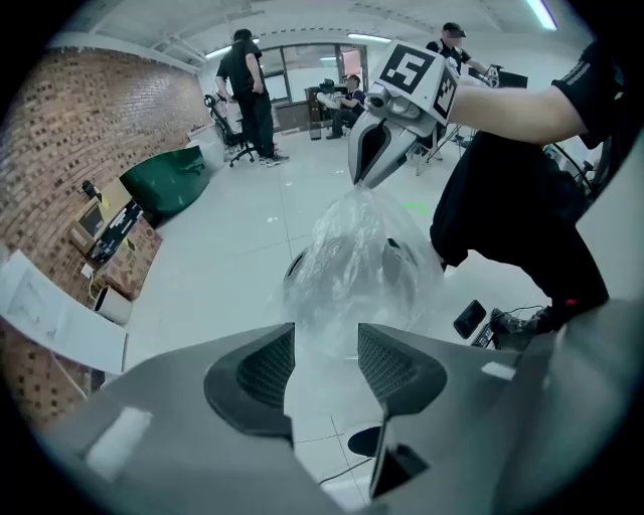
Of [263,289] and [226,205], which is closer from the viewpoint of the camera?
[263,289]

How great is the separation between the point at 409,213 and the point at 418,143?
0.770 metres

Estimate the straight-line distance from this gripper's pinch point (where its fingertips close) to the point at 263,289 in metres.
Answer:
0.570

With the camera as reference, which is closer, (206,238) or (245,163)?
(206,238)

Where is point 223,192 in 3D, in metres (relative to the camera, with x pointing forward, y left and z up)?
(1.307, 1.009, 0.610)

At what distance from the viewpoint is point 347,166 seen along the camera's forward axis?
130.4cm

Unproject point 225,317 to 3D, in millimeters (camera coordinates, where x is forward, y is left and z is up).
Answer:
(535, 405, -265)

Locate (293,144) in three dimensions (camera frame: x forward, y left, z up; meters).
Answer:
(2.198, 0.519, 1.822)

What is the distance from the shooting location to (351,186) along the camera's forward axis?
1.052m

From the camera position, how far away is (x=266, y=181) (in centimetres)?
128.9

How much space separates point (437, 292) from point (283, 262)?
66.9 centimetres

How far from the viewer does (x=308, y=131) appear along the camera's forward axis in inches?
116.74

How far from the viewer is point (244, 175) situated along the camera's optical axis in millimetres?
1524

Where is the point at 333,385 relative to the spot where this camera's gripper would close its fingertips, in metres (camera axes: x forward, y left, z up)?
(0.261, -0.020, -0.346)

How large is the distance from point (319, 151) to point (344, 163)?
604mm

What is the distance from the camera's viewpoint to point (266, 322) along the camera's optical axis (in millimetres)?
518

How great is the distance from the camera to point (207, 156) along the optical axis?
5.656 ft

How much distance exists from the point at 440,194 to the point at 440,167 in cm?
67.0

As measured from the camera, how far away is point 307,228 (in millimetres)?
808

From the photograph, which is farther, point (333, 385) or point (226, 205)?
point (226, 205)

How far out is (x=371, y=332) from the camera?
89 millimetres

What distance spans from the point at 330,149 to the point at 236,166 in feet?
4.435

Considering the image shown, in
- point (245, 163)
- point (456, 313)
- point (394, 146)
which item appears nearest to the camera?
point (394, 146)

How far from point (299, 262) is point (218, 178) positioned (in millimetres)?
2157

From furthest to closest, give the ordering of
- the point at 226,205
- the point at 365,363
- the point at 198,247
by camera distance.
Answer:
the point at 226,205 > the point at 198,247 > the point at 365,363

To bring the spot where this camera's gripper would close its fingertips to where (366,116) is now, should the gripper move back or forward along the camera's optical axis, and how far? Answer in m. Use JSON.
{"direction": "forward", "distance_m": 0.056}

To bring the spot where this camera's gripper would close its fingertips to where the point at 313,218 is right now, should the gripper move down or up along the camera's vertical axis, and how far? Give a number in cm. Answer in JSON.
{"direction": "up", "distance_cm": 25.1}
